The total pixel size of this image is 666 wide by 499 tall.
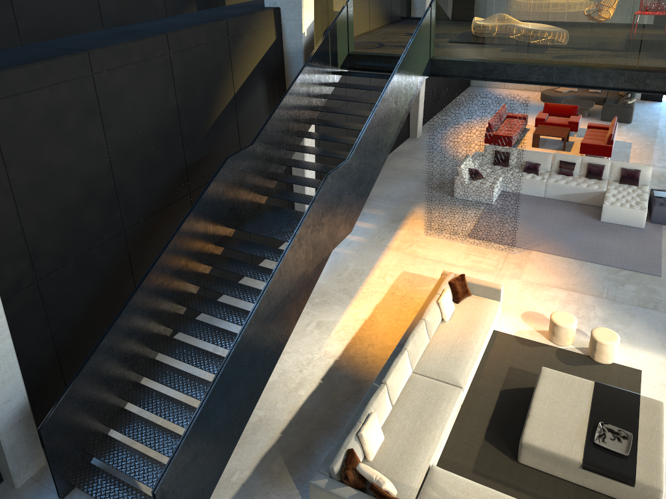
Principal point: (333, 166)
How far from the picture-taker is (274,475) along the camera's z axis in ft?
22.9

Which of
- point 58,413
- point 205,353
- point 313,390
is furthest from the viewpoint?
point 313,390

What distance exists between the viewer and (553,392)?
7.51m

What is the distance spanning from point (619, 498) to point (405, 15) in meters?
26.9

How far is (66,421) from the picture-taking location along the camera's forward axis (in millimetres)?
6666

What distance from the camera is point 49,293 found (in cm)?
723

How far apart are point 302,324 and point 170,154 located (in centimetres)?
359

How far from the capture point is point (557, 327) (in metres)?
8.83

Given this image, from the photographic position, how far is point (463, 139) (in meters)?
17.8

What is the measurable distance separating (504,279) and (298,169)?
182 inches

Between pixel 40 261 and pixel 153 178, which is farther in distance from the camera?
pixel 153 178

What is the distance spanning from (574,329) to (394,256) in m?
3.77

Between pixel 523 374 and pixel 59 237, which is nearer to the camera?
pixel 59 237

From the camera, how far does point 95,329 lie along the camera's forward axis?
7.99 metres

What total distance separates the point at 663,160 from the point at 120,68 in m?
14.3

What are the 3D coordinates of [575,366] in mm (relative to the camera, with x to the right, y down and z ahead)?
(3596, 2980, 8470)

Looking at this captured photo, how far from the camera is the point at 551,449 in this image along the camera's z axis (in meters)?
6.70

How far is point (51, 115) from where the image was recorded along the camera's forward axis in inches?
271

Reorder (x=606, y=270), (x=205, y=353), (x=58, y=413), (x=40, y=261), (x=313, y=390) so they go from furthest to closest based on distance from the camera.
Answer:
(x=606, y=270) > (x=313, y=390) > (x=205, y=353) > (x=40, y=261) > (x=58, y=413)

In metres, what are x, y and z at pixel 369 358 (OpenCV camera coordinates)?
(0.57, 2.98, 8.83)

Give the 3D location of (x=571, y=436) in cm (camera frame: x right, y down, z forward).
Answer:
(287, 325, 686)

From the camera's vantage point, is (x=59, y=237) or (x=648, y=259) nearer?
(x=59, y=237)

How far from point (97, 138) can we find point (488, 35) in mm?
14129
